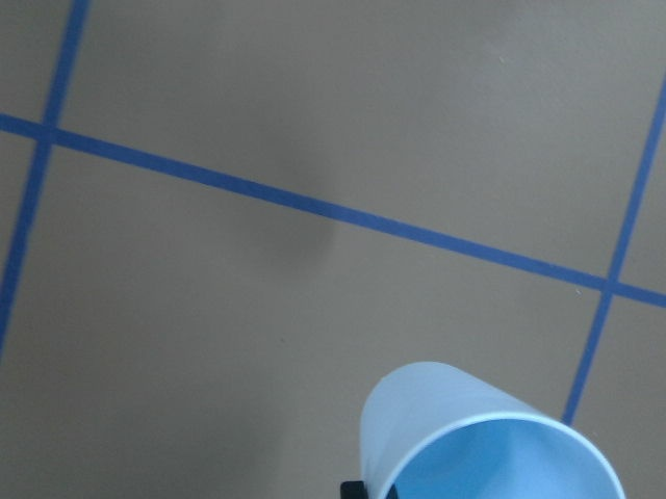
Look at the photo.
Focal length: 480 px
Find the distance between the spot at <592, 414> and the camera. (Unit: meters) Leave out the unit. 0.368
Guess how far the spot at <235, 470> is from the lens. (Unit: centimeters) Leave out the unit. 33.3
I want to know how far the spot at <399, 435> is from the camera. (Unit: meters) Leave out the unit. 0.175
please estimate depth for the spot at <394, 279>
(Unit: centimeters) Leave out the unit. 33.5
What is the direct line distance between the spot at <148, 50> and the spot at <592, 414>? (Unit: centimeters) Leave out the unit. 40.6
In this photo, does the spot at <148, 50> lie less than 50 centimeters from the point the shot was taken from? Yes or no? Yes
